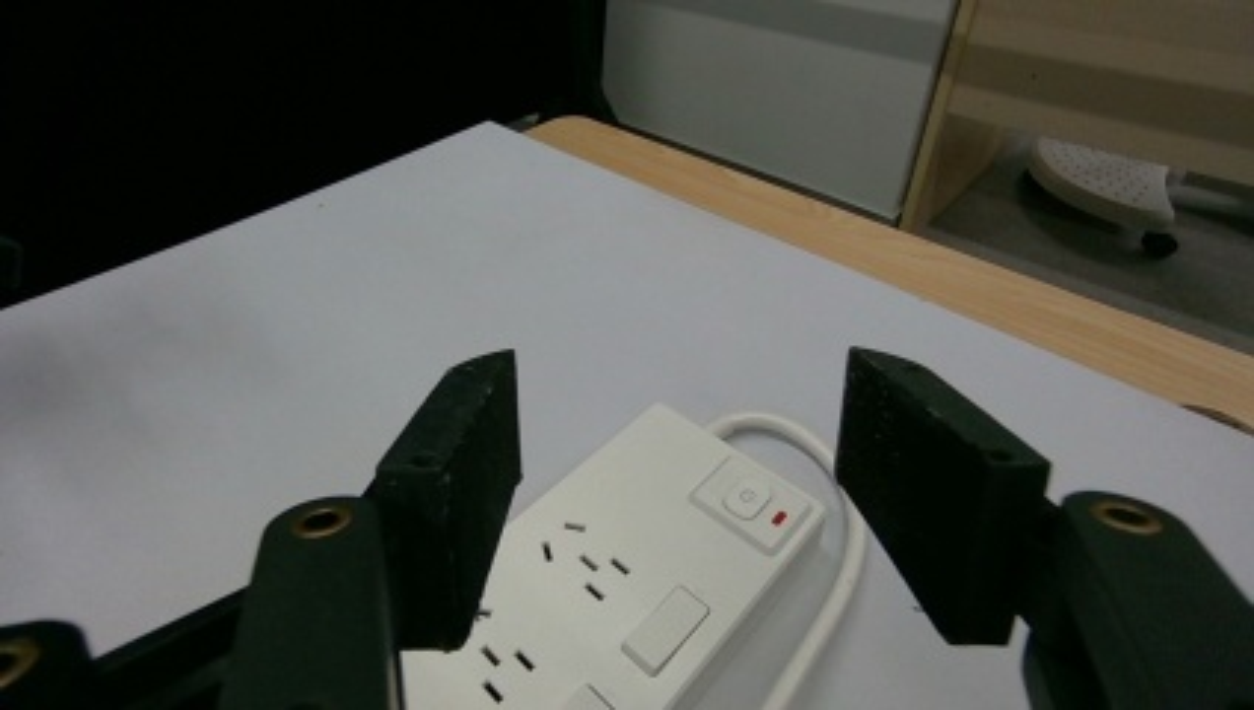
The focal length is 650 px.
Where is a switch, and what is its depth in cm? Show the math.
Pixel: (652, 643)
Edges: (637, 661), (696, 598)
Size in the image = sqrt((696 - 637)**2 + (661 - 598)**2) = 86 px
Physical size ~ 2.7 cm
Depth = focal length * physical size / size in the image = 650 * 2.7 / 86 = 20.4 cm
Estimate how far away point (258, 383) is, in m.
0.331
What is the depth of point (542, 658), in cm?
19.9
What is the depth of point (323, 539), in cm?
6.4
